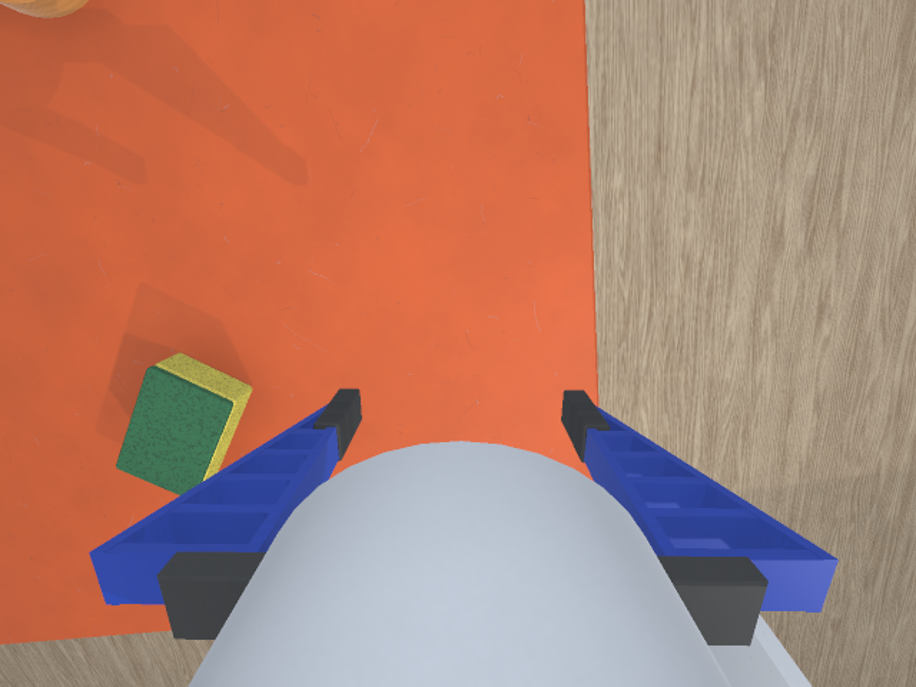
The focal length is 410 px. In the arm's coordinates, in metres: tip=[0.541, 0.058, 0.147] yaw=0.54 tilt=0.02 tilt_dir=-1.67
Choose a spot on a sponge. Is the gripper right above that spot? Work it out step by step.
Sponge: at (182, 424)
Spot straight below the gripper: (464, 309)
Offset right in the picture ≈ -0.192 m
Offset up in the picture ≈ -0.075 m
Picture right, in the arm's axes = (cos(yaw), sin(yaw)) = (cos(0.54), sin(0.54)) = (0.858, 0.514)
Picture up, in the arm's axes = (-sin(yaw), cos(yaw)) = (-0.514, 0.858)
Move = offset right * picture right + offset up * picture up = -0.192 * (0.858, 0.514) + (-0.075) * (-0.514, 0.858) = (-0.126, -0.163) m
Target = tip + move = (0.541, 0.058) + (-0.126, -0.163) = (0.415, -0.105) m
Length of the move = sqrt((-0.126)^2 + (-0.163)^2) = 0.206 m
Lined up (within 0.02 m)? 0.206 >= 0.02, so no
